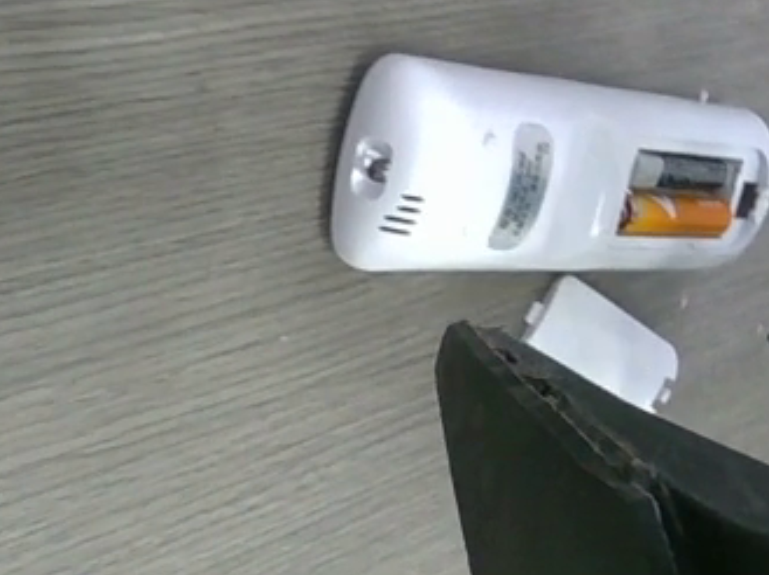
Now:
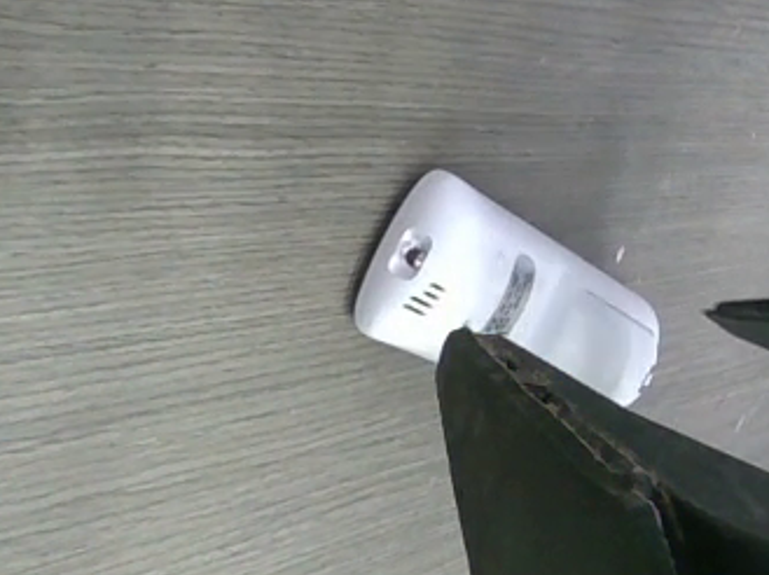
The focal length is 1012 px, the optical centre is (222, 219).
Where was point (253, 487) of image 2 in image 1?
[254, 430]
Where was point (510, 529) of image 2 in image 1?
on the gripper
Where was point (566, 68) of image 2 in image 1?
out of view
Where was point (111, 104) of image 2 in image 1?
out of view
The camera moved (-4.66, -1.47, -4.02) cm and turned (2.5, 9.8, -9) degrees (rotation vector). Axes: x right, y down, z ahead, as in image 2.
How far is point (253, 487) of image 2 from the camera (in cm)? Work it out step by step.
In image 1: (254, 430)
Lens distortion: small
With the camera's turn undone = (254, 430) rotated by (-2.5, -9.8, 9) degrees = (42, 468)
Disparity in x = 42 - 253 = -211 px
Pixels from centre = 42 - 222 = -180 px
Depth = (focal length * move right - pixels from centre * move ahead) / disparity = (1012 * (-4.66) - (-180) * (-4.02)) / (-211) = (-4715.92 - 723.6) / (-211) = -5439.52 / (-211) = 25.8 cm
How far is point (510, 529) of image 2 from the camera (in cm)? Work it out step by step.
In image 1: it moves with the camera, so can't triangulate
Depth by eye: about 11.7 cm
